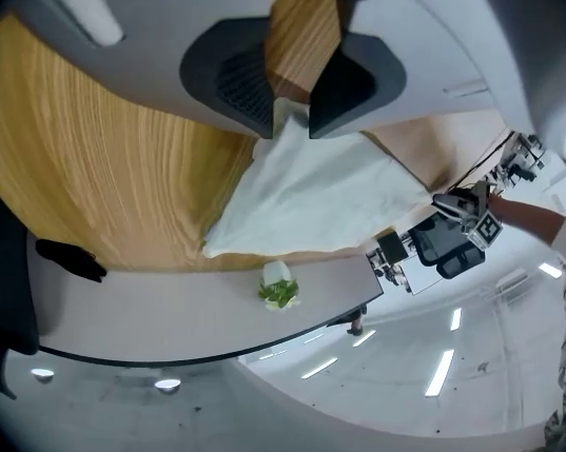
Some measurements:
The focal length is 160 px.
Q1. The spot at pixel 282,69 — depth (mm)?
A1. about 84 mm

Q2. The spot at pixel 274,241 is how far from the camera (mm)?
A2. about 318 mm

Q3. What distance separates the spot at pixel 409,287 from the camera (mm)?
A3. about 3130 mm

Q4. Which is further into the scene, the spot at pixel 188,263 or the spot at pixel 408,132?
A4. the spot at pixel 188,263

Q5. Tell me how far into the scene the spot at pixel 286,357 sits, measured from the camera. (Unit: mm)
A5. about 4076 mm

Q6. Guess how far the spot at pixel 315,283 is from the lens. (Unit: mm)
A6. about 609 mm

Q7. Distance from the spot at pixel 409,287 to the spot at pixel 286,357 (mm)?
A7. about 3942 mm

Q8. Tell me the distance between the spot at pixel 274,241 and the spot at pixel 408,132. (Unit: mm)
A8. about 281 mm

